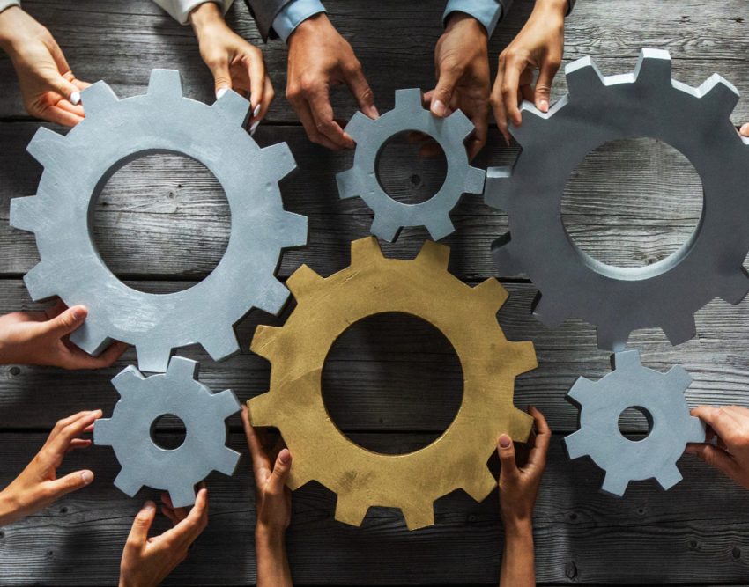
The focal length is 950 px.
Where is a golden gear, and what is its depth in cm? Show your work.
Position in the image: (422, 303)
Opposite edges: (353, 242), (433, 522)
Apparent span = sqrt((433 - 353)^2 + (522 - 242)^2) = 291 px
Actual span: about 38.5 cm
Distance = focal length * actual span / apparent span = 950 * 38.5 / 291 = 125.7 cm
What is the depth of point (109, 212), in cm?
138.0
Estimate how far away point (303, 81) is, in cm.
121.7
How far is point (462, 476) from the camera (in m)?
1.258
